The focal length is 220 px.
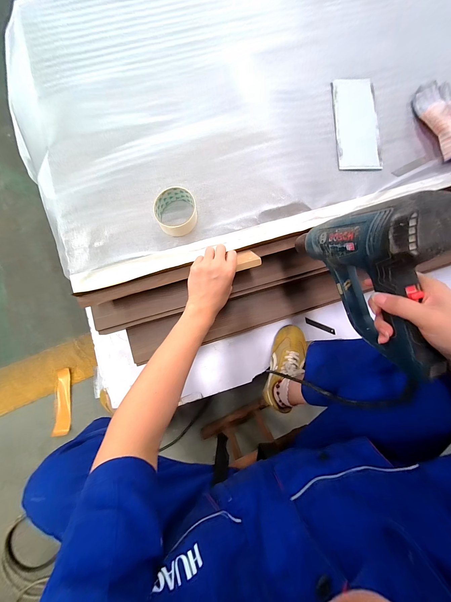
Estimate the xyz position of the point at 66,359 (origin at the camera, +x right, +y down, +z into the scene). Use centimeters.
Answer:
(-59.7, 21.8, 82.3)

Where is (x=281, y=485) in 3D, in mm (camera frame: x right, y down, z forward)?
(69, 228, 270)

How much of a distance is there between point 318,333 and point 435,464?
1.392ft

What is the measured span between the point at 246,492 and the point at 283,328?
1.434 ft

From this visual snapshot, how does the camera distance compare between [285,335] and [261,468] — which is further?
[285,335]

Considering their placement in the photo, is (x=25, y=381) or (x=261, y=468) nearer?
(x=261, y=468)

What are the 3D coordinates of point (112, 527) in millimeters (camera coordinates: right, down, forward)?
(-98, 195, 188)

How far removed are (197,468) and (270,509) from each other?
0.273m

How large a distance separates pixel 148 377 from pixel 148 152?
470 millimetres

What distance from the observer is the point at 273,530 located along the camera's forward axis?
22.5 cm

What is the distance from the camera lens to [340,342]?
45.7 cm

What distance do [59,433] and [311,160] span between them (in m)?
1.131

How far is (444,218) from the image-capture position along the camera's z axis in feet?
0.670

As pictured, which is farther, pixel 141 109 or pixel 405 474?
pixel 141 109

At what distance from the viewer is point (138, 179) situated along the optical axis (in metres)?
0.466

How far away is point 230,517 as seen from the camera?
0.239 m

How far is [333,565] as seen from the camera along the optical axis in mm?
183

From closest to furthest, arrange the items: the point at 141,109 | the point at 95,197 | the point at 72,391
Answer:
the point at 95,197, the point at 141,109, the point at 72,391

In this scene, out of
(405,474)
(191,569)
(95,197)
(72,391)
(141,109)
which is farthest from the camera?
(72,391)

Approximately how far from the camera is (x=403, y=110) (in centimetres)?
52.4

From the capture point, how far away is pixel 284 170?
1.535 ft

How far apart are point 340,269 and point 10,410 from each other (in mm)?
1177

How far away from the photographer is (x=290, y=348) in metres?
0.628
